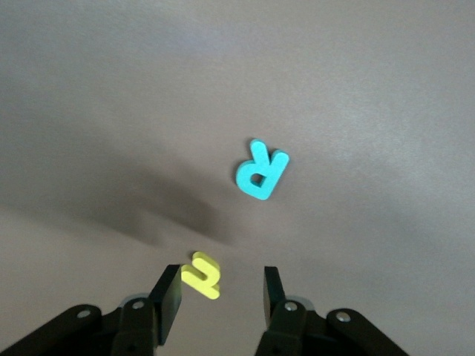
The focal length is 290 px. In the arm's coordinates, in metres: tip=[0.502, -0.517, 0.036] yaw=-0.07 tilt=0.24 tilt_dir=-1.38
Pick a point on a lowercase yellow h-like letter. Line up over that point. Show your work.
Lowercase yellow h-like letter: at (201, 275)
Spot straight below the gripper: (221, 250)
Gap right in the image ≈ -0.015 m
Gap up in the image ≈ -0.019 m
Image right, in the arm's axes = (cos(yaw), sin(yaw)) = (cos(-0.07), sin(-0.07)) = (0.998, -0.070)
Image up, in the arm's axes = (-sin(yaw), cos(yaw)) = (0.070, 0.998)
Move = gap right * image right + gap up * image up = -0.015 * (0.998, -0.070) + (-0.019) * (0.070, 0.998) = (-0.016, -0.018) m
Goal = tip + move = (0.502, -0.517) + (-0.016, -0.018) = (0.486, -0.535) m
Distance to move = sqrt((-0.016)^2 + (-0.018)^2) = 0.024 m
Lined up to begin with (within 0.02 m)? 0.024 >= 0.02, so no
